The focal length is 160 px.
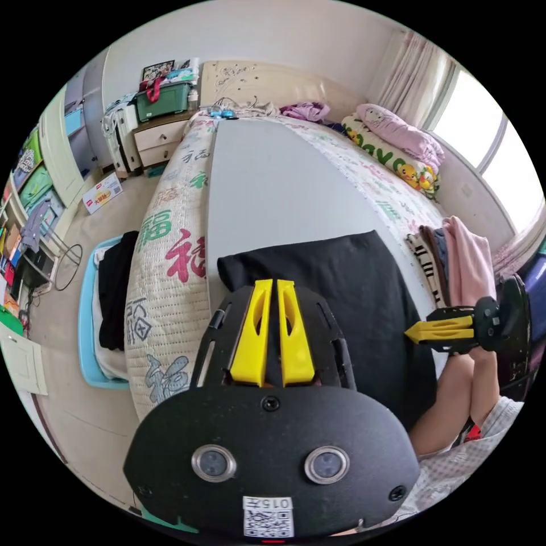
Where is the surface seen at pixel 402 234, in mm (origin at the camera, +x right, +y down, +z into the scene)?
(438, -153, 435)

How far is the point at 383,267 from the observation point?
0.857 ft

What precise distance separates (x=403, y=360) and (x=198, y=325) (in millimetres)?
334

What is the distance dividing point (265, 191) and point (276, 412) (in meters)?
0.42

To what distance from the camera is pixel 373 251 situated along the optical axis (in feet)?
0.90

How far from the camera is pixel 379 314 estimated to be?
0.22 meters

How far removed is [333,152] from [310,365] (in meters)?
1.04

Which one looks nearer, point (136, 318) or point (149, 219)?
point (136, 318)

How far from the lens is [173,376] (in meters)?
0.17

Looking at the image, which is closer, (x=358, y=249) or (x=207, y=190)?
(x=358, y=249)

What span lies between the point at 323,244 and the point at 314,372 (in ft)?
0.73

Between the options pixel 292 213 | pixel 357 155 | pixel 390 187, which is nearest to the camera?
pixel 292 213

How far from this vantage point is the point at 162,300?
0.22m

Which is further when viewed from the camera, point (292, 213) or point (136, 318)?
point (292, 213)

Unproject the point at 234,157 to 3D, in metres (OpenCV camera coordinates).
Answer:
(-0.142, -0.412, 0.444)

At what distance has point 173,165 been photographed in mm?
447

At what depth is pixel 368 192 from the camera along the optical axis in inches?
20.27

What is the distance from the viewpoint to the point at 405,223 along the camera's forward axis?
1.567 ft

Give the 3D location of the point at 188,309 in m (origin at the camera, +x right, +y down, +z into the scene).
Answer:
(-0.132, 0.047, 0.219)

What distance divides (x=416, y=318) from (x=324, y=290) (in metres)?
0.22

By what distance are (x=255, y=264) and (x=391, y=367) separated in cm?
26.2

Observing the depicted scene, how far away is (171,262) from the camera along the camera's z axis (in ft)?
0.82

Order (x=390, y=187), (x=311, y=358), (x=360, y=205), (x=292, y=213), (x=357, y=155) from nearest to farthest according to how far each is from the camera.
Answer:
(x=311, y=358), (x=292, y=213), (x=360, y=205), (x=390, y=187), (x=357, y=155)
